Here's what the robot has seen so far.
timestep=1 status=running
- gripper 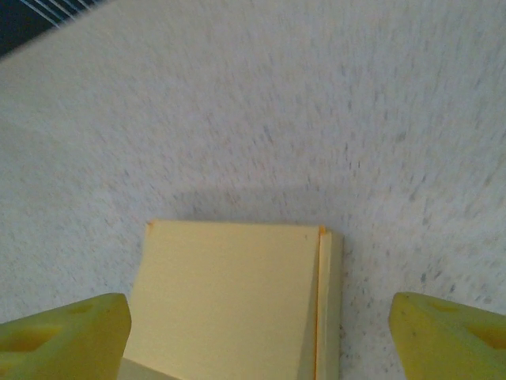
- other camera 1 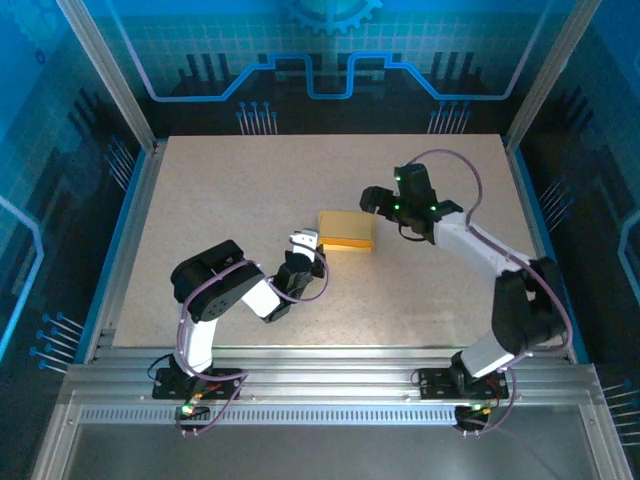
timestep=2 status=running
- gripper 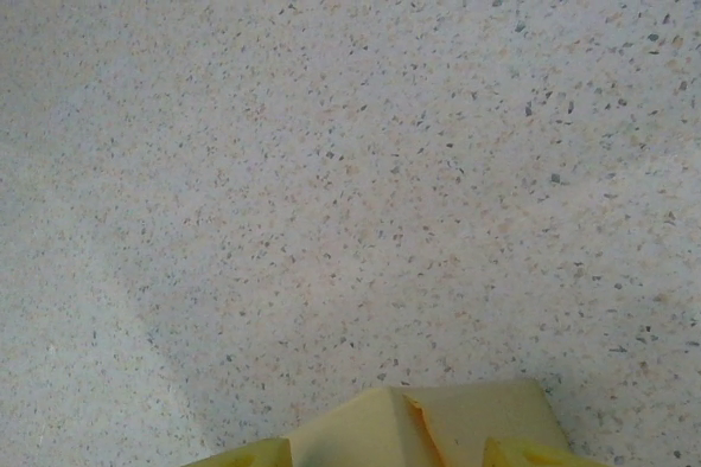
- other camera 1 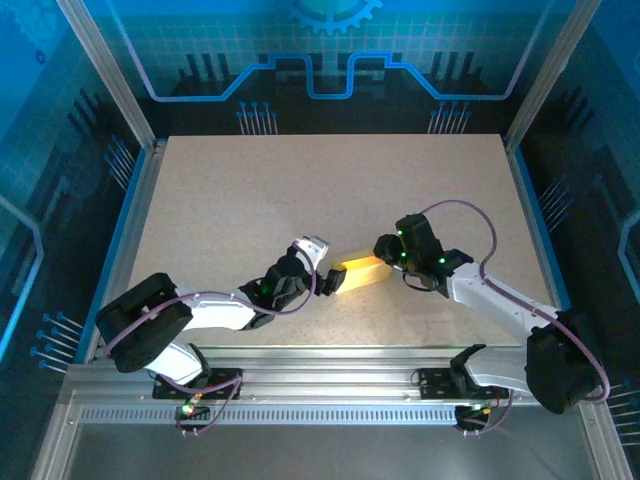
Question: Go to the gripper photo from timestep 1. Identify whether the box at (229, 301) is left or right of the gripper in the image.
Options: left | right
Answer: left

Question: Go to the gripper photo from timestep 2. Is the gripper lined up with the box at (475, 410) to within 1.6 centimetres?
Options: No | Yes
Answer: No

